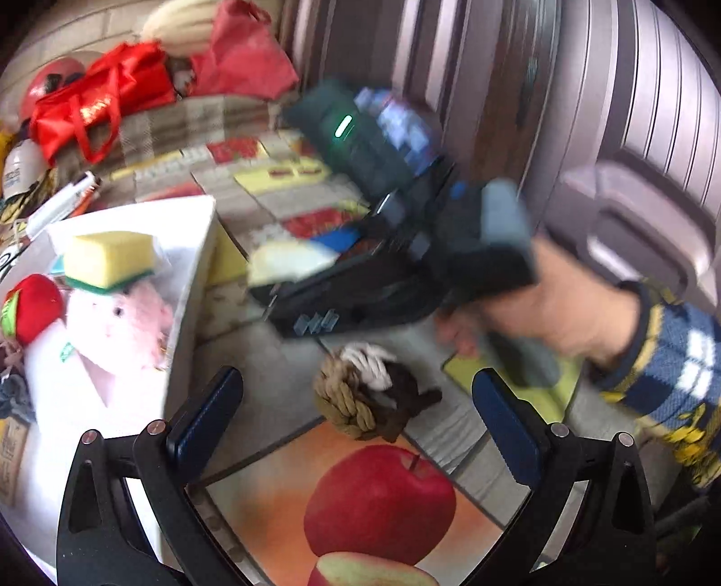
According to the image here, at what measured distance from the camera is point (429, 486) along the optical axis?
0.115 meters

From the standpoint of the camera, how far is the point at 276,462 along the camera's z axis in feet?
0.380

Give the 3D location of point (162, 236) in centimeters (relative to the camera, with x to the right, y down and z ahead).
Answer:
(-19.4, -5.8, 22.4)

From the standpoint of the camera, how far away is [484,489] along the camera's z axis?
113 millimetres

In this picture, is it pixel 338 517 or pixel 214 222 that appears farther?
pixel 214 222

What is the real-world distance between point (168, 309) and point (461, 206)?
17.6 centimetres

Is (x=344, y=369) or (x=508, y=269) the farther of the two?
(x=344, y=369)

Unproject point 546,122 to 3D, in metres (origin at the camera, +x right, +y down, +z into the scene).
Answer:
(0.405, -0.367, 0.401)

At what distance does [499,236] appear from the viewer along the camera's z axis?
0.088 m

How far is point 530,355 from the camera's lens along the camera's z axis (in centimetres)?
13.9

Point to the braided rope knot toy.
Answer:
(365, 395)

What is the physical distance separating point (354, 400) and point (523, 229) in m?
0.108

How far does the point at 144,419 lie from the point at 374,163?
0.564 feet

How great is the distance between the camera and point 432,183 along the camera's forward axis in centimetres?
9.4

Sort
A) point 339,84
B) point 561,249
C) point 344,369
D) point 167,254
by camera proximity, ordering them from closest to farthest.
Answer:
point 339,84, point 344,369, point 167,254, point 561,249

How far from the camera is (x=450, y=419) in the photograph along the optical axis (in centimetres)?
14.7

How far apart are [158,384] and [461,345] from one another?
0.185m

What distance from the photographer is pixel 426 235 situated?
3.85 inches
